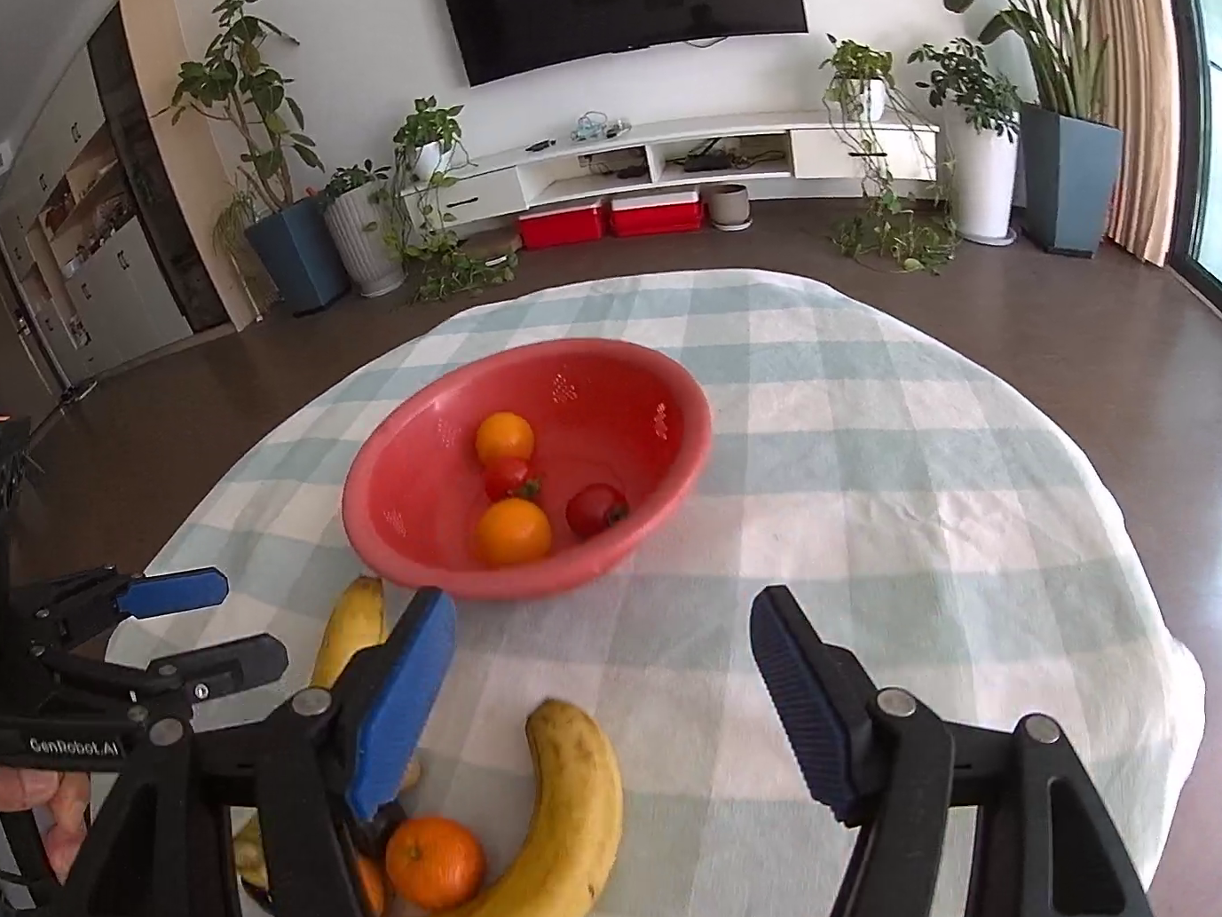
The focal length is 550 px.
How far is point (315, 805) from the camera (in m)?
0.051
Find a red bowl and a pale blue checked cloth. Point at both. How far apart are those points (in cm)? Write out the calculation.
Red bowl: at (616, 413), depth ≈ 33.1 cm
Pale blue checked cloth: at (946, 537), depth ≈ 23.2 cm
Difference in the image plane ≈ 17.8 cm
Depth difference = 33.1 - 23.2 = 9.9 cm
Straight-line distance = √(difference in the image plane² + depth difference²) = √(17.8² + 9.9²) = 20.4 cm
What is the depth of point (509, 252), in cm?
206.9
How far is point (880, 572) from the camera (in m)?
0.229
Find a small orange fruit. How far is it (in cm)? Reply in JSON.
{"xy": [433, 854], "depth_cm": 14.7}
